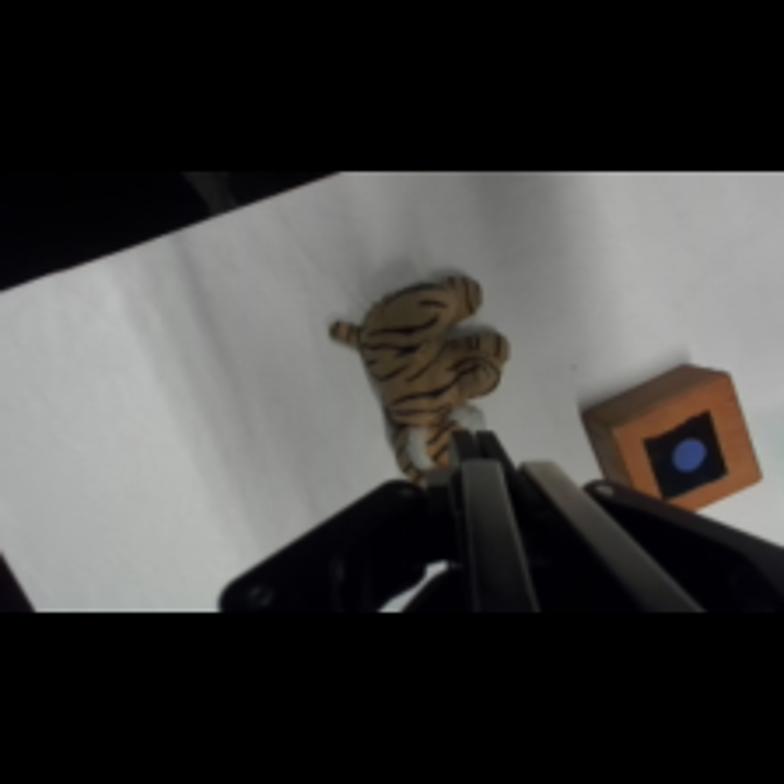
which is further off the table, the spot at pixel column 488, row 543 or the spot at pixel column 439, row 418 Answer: The spot at pixel column 488, row 543 is higher.
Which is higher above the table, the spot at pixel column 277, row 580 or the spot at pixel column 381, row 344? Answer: It's the spot at pixel column 277, row 580.
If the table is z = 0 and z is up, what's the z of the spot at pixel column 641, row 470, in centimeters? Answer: Its height is 3.7 centimeters.
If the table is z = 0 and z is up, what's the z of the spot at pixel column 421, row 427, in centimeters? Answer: It's 4.9 centimeters up.
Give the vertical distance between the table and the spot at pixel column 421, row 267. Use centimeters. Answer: It's 0.0 centimeters up.
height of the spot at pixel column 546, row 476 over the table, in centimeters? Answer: It's 20.2 centimeters up.
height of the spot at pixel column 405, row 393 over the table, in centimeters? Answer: It's 5.0 centimeters up.
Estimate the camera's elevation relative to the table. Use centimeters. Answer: The camera is at 30.3 centimeters.
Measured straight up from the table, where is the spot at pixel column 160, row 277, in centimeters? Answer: It's 0.0 centimeters up.
